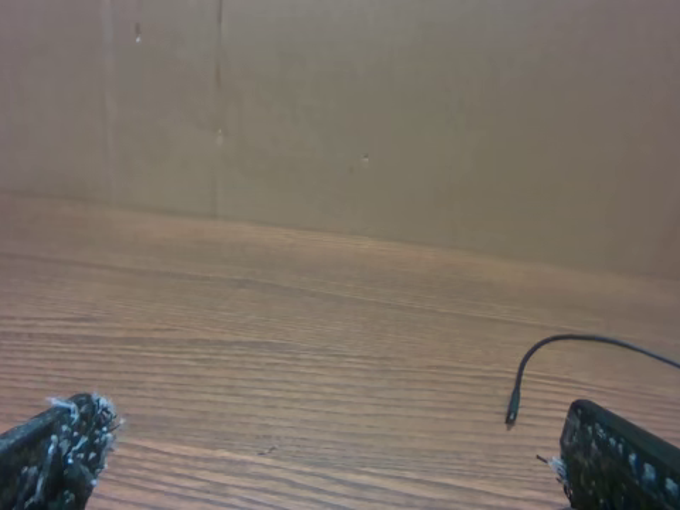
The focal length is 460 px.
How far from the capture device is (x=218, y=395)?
34.2cm

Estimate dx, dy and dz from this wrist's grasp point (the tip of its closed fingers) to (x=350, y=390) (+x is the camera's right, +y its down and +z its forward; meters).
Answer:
(0.008, 0.073, 0.269)

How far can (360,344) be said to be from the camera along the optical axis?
1.377 feet

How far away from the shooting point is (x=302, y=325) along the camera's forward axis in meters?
0.436

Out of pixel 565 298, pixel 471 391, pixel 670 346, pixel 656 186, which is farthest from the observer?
pixel 656 186

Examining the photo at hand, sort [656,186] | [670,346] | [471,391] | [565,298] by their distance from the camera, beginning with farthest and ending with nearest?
[656,186]
[565,298]
[670,346]
[471,391]

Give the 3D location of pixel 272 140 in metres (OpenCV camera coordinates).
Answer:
(-0.087, -0.147, 0.594)

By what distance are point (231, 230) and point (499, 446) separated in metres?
0.416

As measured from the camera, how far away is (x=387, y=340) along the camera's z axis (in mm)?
429

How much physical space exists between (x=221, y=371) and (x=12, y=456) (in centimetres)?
30.8

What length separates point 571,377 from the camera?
41.1cm

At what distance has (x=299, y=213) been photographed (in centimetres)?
63.4

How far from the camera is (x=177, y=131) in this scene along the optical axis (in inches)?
23.37

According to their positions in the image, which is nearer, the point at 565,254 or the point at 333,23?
the point at 333,23

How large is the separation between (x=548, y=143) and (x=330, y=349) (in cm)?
38.8

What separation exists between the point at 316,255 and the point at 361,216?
9.9 centimetres

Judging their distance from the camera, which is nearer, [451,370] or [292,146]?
[451,370]

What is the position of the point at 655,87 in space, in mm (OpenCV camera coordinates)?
(374, -199, 538)

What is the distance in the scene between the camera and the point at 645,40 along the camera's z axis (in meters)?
0.517

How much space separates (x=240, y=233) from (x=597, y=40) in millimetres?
484

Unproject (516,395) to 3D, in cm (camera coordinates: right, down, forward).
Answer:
(14.3, 11.5, 37.3)

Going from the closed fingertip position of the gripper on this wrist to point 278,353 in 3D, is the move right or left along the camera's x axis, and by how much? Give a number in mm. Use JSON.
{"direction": "left", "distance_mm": 53}

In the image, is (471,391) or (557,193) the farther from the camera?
(557,193)

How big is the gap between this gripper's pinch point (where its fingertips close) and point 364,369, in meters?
0.302

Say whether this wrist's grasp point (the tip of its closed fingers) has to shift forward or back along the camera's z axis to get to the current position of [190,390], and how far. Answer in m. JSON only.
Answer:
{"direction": "forward", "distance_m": 0.249}

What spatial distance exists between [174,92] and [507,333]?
0.484 metres

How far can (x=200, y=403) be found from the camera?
0.334 m
